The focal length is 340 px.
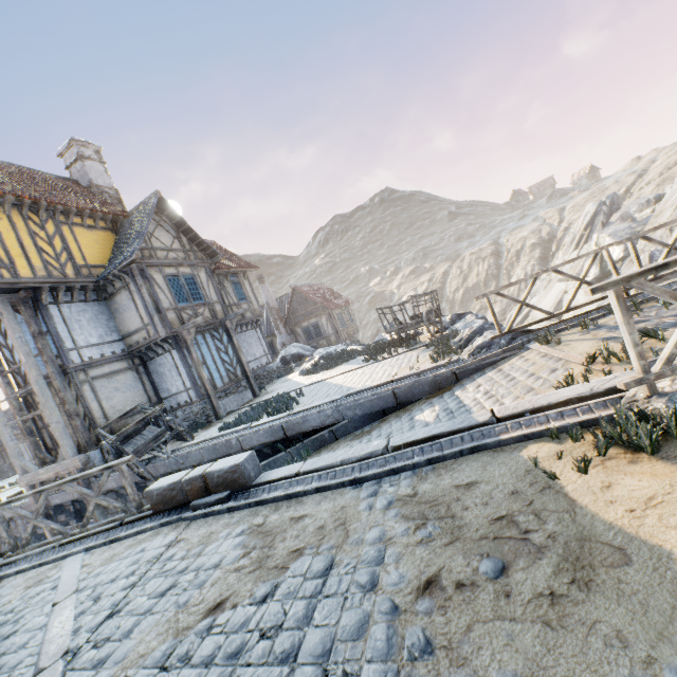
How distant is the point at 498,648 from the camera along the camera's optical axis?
6.15 ft

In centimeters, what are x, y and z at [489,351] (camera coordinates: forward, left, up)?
(745, -332, -29)

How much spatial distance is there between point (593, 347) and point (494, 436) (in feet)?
8.81

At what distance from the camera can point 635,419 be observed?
2.85 metres

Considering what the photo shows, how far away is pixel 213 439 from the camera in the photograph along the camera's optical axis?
10164 mm

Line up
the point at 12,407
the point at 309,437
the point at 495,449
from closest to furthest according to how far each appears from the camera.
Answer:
the point at 495,449, the point at 309,437, the point at 12,407

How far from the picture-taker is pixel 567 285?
33.1 m

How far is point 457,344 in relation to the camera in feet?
31.1

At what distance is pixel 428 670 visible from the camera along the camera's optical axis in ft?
6.26

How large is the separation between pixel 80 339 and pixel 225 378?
5.62 metres

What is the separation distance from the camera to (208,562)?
3887 millimetres

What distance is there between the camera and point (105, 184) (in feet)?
55.5

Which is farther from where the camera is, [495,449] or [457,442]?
[457,442]

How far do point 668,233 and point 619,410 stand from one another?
2949 centimetres

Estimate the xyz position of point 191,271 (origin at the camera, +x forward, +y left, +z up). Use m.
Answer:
(15.67, 6.78, 3.11)

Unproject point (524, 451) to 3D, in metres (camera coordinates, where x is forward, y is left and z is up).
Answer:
(3.57, -1.96, -1.19)

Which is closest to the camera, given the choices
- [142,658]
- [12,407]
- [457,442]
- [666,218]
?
[142,658]

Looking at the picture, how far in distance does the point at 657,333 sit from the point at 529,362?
1.95 meters

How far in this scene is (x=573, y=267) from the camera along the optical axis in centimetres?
3425

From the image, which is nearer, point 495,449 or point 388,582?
point 388,582

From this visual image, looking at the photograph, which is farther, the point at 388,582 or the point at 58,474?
the point at 58,474

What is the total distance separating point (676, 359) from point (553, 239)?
57742 mm

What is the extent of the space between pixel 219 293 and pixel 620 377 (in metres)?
16.0
